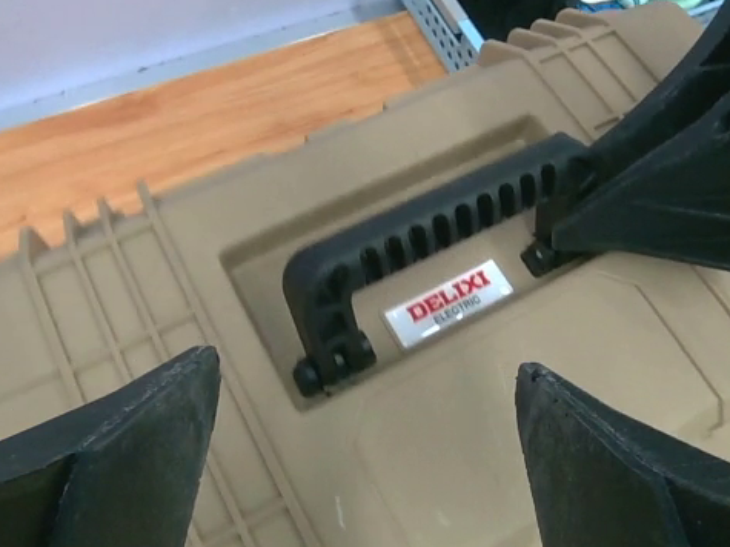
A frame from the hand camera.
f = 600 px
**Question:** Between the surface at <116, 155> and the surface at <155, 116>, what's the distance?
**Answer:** 0.052 m

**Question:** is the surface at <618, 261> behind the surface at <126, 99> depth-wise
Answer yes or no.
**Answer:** no

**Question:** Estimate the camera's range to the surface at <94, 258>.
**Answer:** 0.250 m

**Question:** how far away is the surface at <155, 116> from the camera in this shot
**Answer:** 0.543 m

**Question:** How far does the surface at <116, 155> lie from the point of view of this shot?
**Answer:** 0.523 m

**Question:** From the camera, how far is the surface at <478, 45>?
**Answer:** 0.488 m

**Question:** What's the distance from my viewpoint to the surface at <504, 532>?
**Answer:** 0.218 m

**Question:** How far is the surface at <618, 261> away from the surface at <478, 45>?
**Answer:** 0.286 m

